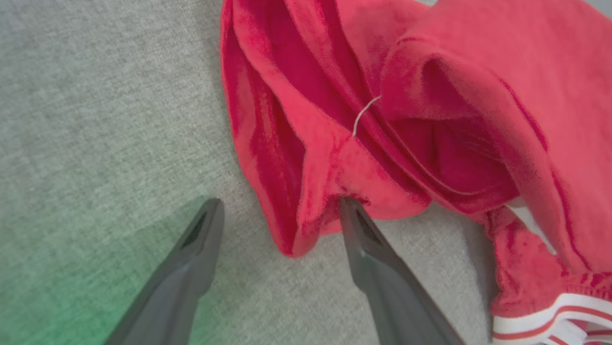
**Question:** Estimate the camera's range to the surface at column 20, row 329. Tell me briefly.
**Answer:** Close to 7.9 centimetres.

**Question:** depth of the surface at column 27, row 191
Tell me briefly.
**Answer:** 8.3 centimetres from the camera.

**Question:** From this vantage point, how far off is the surface at column 290, row 146? Tell me briefly.
**Answer:** Roughly 10.9 centimetres from the viewpoint.

**Question:** Find the depth of the surface at column 209, row 150. Tell me briefly.
**Answer:** 11.1 centimetres or so.

**Question:** the depth at the surface at column 125, row 272? Answer in a sentence.
**Answer:** That's 9.4 centimetres.

**Question:** Can you estimate how far the surface at column 20, row 329 is from the surface at column 256, row 161? Tell me briefly.
**Answer:** Somewhere around 8.9 centimetres.

**Question:** What's the z-distance of the surface at column 51, row 101 from the camera? Tell me briefly.
**Answer:** 8.9 centimetres from the camera.

